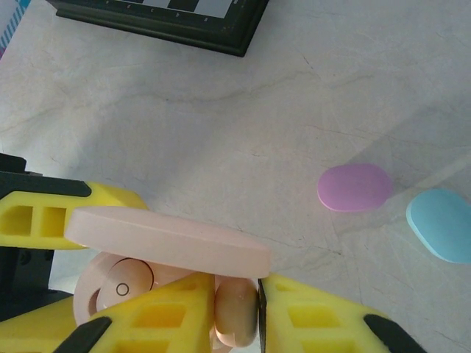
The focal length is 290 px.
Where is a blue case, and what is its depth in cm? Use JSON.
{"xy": [441, 224], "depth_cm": 22.0}
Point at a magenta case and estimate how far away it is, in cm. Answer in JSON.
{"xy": [354, 187], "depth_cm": 24.6}
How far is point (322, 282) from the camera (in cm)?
26.3
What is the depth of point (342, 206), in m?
0.248
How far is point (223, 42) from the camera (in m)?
0.326
